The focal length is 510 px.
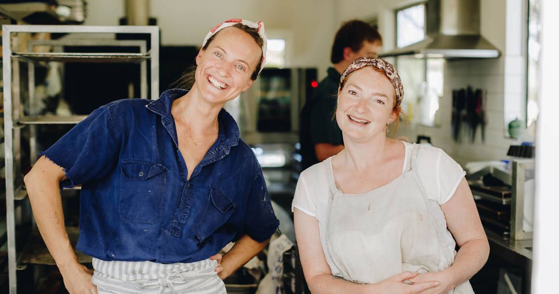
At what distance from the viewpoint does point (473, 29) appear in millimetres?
4062

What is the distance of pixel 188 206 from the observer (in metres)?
1.72

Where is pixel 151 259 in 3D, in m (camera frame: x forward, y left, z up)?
(1.66, 0.41, -0.36)

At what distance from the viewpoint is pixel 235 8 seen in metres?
7.11

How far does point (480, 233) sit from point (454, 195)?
162 millimetres

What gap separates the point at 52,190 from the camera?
1629mm

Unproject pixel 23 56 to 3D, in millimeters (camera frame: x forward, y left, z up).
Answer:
(2564, 1273, 449)

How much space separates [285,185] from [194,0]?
2.80 m

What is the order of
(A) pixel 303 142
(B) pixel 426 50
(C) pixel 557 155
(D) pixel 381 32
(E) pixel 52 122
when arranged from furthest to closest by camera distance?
(D) pixel 381 32 > (B) pixel 426 50 > (A) pixel 303 142 > (E) pixel 52 122 > (C) pixel 557 155

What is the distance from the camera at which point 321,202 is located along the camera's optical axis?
5.98 feet

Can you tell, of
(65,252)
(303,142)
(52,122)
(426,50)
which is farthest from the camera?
(426,50)

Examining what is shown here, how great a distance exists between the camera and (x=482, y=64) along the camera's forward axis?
401cm

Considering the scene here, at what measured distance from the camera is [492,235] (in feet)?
8.87

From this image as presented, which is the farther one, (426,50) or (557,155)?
(426,50)

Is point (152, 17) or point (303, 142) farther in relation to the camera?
point (152, 17)

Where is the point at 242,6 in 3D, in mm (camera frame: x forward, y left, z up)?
(7141, 514, 1942)

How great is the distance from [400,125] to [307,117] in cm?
249

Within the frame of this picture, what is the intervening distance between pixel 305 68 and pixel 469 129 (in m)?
2.88

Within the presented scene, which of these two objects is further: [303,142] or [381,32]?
[381,32]

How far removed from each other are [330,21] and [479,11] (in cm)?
349

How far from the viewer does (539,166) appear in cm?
104

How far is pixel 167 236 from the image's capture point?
1678 millimetres

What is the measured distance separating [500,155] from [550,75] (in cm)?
292
